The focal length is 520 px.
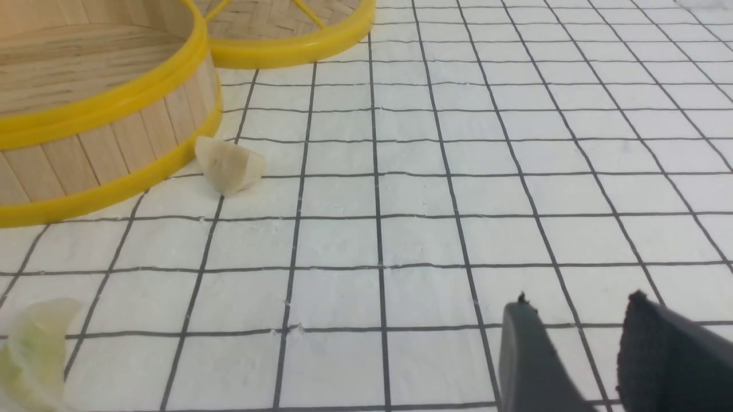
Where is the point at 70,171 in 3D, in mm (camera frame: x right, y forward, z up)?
(-171, 291, 25)

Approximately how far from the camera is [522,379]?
0.084 meters

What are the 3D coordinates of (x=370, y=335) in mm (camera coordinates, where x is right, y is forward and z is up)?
(-3, 248, -58)

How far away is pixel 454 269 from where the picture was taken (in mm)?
279

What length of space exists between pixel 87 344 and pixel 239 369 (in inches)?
2.94

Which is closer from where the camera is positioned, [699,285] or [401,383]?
[401,383]

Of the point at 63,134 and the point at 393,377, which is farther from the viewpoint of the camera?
the point at 63,134

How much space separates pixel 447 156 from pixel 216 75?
182mm

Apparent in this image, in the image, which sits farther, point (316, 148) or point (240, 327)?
point (316, 148)

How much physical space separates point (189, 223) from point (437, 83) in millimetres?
229

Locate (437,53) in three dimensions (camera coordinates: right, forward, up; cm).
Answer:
(5.3, 46.2, 14.4)

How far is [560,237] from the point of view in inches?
11.69

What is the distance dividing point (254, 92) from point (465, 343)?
265 millimetres

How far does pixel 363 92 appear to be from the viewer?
16.22 inches

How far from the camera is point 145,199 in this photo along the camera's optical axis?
1.038 feet

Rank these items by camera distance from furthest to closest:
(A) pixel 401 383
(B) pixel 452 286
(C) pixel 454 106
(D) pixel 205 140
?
(C) pixel 454 106 → (D) pixel 205 140 → (B) pixel 452 286 → (A) pixel 401 383

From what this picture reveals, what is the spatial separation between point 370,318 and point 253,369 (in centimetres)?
5.9

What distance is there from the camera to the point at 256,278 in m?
0.273

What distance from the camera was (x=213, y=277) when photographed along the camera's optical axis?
274 mm

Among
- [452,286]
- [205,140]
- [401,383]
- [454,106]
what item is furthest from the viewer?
[454,106]

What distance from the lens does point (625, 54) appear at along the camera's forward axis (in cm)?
46.1

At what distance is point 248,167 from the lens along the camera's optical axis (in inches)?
12.38

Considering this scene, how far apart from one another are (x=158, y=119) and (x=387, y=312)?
18.0 centimetres
